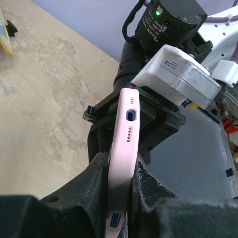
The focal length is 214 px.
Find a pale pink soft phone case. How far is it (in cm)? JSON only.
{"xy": [126, 130], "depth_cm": 11.4}
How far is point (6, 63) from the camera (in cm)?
45.8
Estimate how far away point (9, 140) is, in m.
0.378
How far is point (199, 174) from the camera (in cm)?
70.5
